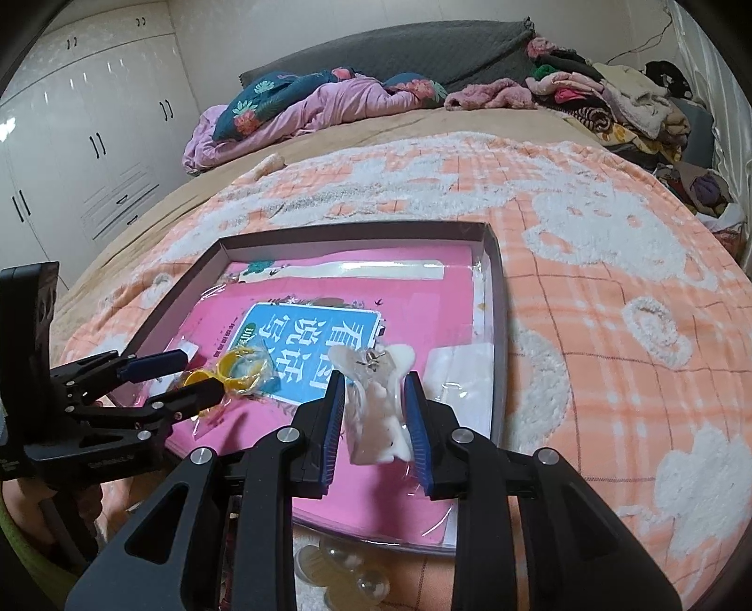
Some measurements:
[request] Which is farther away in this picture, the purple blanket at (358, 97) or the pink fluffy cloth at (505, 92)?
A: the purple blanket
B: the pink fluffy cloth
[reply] A
